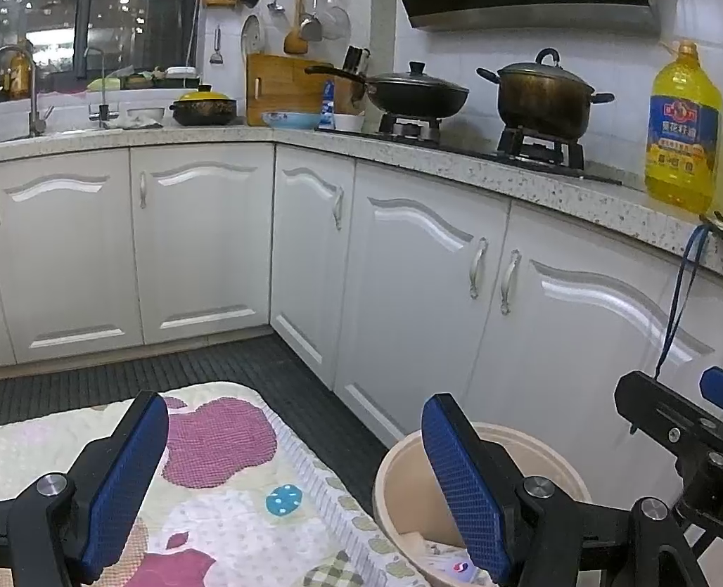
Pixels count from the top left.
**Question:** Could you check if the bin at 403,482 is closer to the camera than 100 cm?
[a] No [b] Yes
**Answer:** [b]

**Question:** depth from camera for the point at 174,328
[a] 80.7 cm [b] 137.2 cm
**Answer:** [b]

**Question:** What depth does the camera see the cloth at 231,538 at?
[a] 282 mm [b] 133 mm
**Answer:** [a]

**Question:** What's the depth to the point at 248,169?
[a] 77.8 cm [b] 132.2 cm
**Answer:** [b]

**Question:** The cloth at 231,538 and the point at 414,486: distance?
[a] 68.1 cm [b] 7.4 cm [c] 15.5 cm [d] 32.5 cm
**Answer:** [d]

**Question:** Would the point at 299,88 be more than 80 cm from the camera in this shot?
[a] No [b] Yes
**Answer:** [b]

